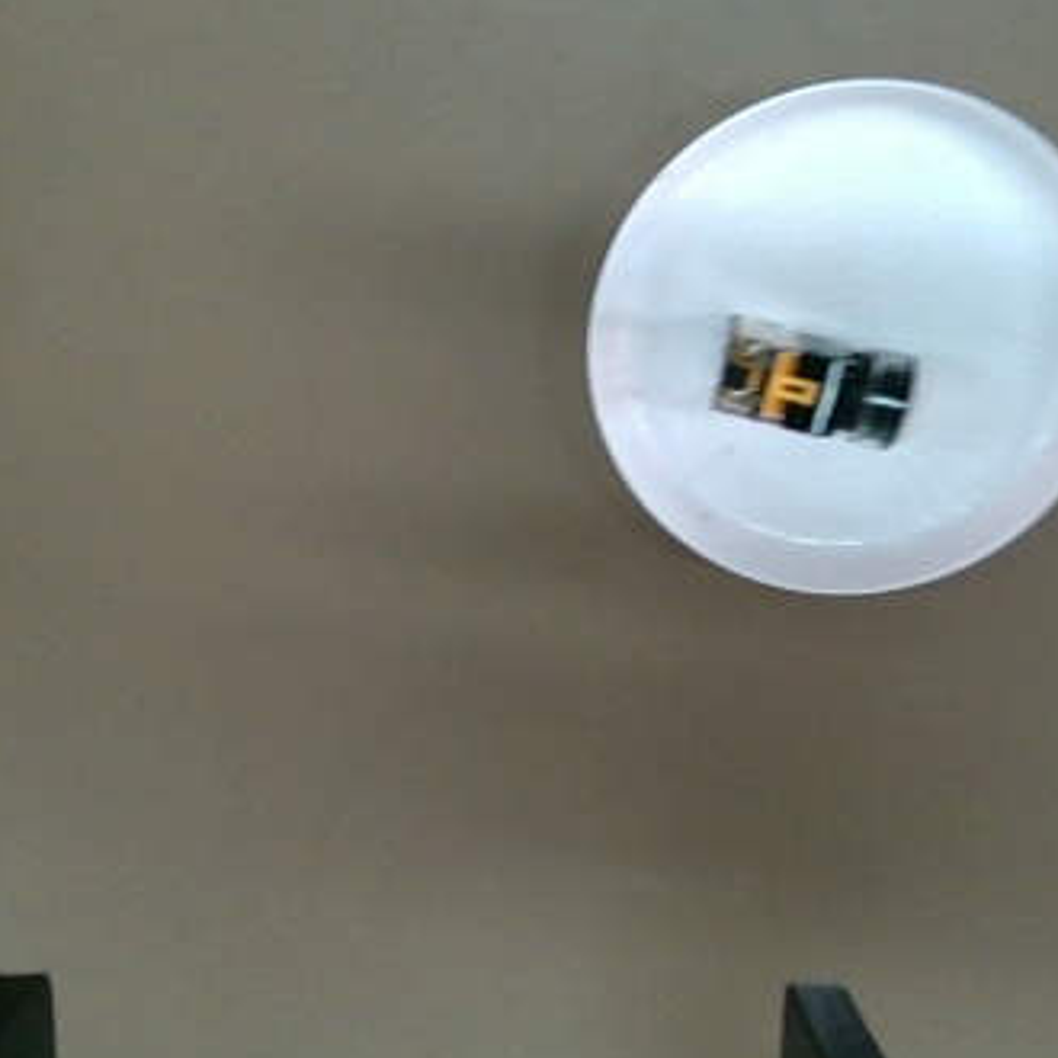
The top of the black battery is 37 mm above the table.
